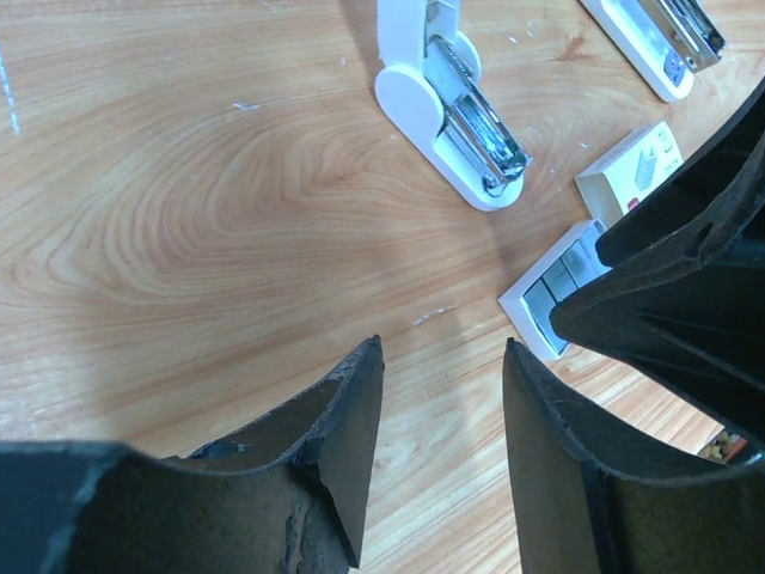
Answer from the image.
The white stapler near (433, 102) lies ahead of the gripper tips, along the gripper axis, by 6.6 centimeters.
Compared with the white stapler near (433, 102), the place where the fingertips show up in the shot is lower.
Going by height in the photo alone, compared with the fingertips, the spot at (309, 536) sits lower.
